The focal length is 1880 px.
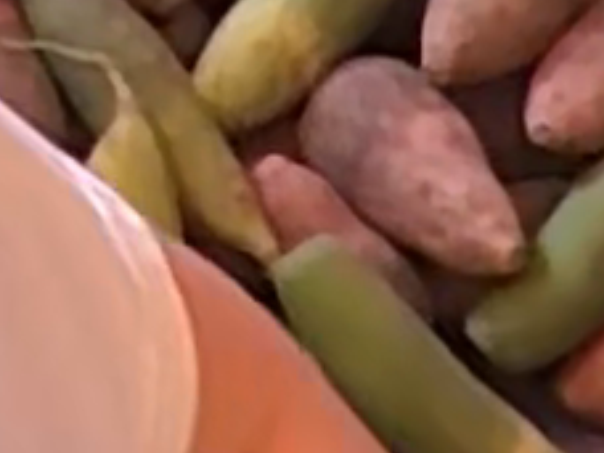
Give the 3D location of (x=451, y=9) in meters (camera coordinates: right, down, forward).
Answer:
(0.076, -0.110, 0.951)

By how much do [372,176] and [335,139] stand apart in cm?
3.0

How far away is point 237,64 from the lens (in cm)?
94.5

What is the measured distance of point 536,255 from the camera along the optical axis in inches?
36.46

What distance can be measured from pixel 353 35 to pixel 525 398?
0.20 metres

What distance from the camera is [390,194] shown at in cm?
92.5

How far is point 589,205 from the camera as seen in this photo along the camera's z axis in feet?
3.09

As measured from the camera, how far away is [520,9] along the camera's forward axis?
0.95 metres

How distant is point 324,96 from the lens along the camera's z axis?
95.4 centimetres

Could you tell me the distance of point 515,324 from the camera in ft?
3.06

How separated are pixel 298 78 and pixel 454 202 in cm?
10.4

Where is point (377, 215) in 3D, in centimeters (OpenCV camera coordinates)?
(3.7, -0.5, 93.0)

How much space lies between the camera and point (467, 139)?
0.92m

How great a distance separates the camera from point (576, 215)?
3.089 feet

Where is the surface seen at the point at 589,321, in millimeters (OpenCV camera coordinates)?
(142, 47, 940)
